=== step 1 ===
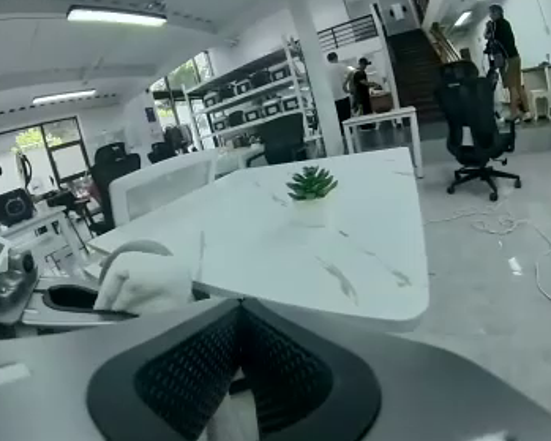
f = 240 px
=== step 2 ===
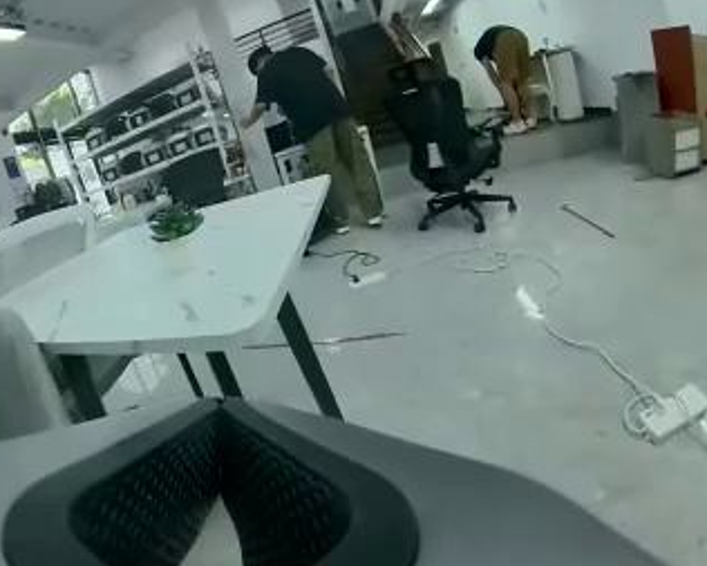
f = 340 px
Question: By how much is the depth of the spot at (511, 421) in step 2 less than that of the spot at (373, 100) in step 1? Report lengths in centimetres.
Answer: 143.3 centimetres

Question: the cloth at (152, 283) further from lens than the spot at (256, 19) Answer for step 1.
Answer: no

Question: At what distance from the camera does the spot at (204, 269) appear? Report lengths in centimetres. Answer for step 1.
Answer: 31.6 centimetres

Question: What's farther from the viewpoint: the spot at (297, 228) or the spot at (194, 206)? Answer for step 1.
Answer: the spot at (194, 206)

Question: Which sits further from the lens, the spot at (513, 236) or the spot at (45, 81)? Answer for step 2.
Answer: the spot at (45, 81)

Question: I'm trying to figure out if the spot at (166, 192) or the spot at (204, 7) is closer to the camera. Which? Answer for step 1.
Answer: the spot at (166, 192)

